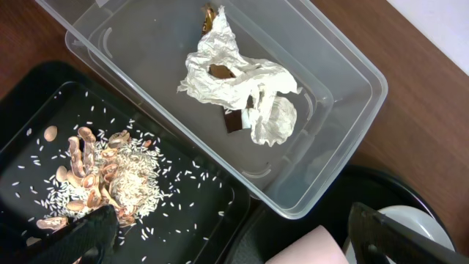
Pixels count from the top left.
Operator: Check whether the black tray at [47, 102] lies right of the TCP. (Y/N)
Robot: N
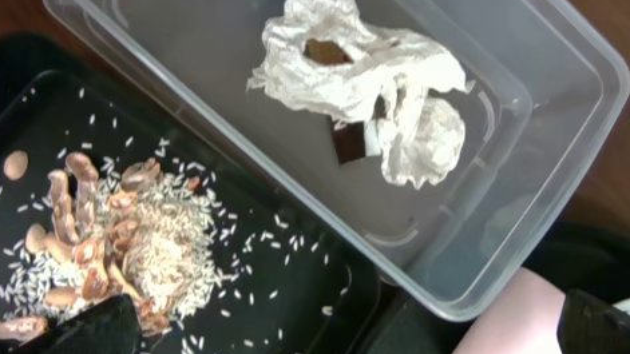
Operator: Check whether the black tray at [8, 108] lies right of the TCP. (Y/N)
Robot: N
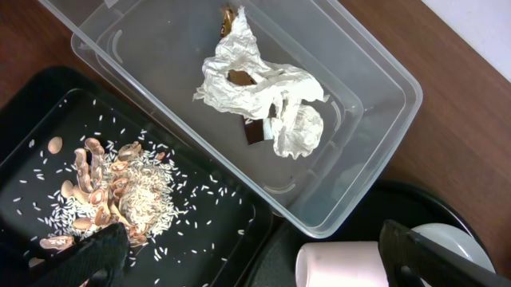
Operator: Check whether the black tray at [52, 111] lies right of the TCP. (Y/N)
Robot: N
